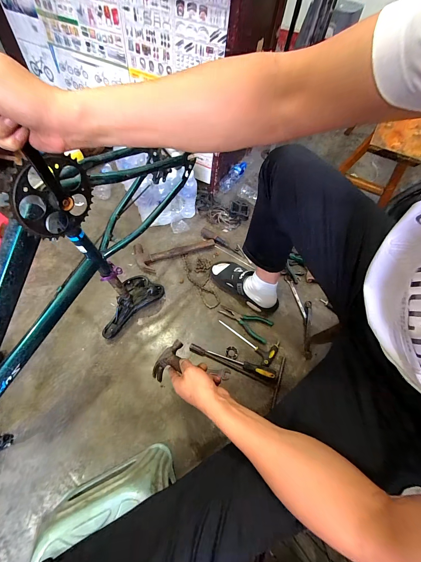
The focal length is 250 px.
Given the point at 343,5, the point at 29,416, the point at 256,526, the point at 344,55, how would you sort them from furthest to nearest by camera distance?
the point at 343,5 → the point at 29,416 → the point at 256,526 → the point at 344,55

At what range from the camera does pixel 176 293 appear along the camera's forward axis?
89.6 cm

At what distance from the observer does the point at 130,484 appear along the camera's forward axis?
0.458 metres

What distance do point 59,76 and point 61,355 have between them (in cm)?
124.2

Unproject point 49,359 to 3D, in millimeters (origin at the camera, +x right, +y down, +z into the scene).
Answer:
(-493, 241, 731)

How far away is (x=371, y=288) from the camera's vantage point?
360 mm

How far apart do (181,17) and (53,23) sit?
57.9 cm

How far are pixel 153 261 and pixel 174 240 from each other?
0.141m

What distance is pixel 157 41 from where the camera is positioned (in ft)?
2.664

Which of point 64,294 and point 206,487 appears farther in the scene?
point 64,294

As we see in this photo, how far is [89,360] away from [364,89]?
0.839m

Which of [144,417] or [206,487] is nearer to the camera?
[206,487]

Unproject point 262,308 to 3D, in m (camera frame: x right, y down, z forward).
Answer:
(0.179, 0.095, 0.866)

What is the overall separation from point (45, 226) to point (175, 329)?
20.73 inches

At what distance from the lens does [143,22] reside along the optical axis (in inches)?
31.15

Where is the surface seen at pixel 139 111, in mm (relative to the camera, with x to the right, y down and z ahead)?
(-79, -188, 266)

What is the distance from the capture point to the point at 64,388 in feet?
2.296

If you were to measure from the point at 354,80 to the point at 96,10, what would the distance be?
110.1 cm

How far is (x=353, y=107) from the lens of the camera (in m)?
0.243

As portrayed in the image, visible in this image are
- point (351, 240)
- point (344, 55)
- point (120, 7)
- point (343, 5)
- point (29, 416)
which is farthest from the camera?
point (343, 5)

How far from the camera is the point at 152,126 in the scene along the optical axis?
273 millimetres

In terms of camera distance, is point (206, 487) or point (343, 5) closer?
point (206, 487)

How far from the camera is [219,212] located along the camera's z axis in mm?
1104
